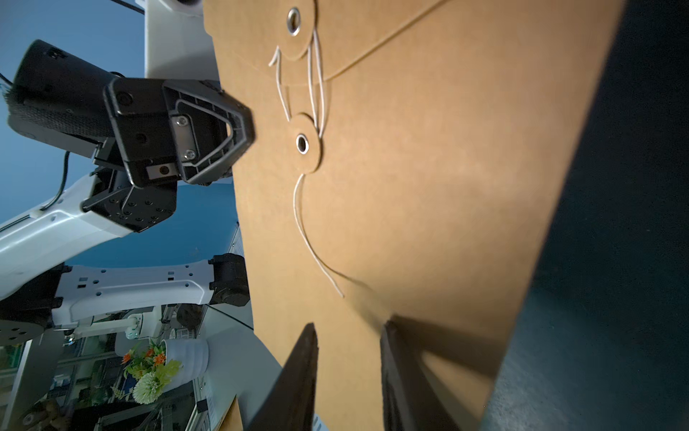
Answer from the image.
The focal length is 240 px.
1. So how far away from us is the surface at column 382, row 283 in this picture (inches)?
Roughly 3.8 in.
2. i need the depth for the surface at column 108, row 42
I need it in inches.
Somewhere near 19.4 in.
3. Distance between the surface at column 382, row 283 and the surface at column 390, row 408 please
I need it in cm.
About 3.7 cm, straight-line.
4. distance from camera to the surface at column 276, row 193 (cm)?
The depth is 13.7 cm.
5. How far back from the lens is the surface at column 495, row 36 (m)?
The camera is 0.051 m from the surface at column 495, row 36.
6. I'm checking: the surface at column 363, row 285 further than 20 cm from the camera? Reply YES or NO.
NO
